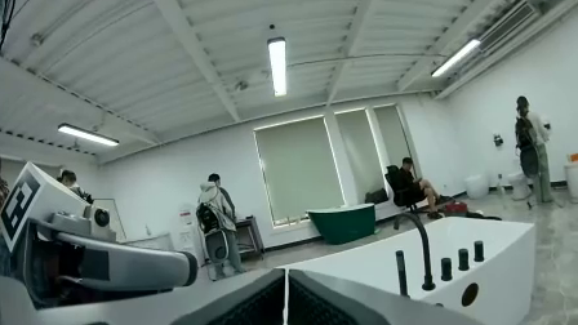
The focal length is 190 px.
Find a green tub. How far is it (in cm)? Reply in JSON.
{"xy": [346, 222], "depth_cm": 340.4}
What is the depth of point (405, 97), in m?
4.36
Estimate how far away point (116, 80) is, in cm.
205.3
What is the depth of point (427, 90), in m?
4.13
